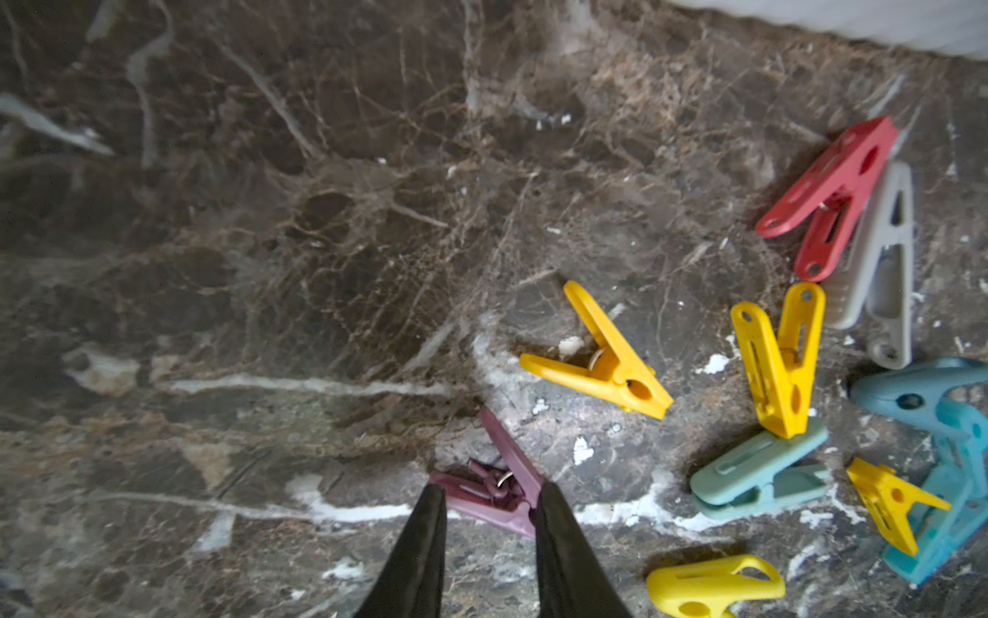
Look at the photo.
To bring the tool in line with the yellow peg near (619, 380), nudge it right.
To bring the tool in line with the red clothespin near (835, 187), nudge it right.
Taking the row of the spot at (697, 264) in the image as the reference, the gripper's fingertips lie below it.
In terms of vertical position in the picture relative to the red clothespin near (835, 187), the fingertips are further down.
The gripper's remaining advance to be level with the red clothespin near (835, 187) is 2.5 inches.
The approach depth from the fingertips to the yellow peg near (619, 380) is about 1.2 inches.
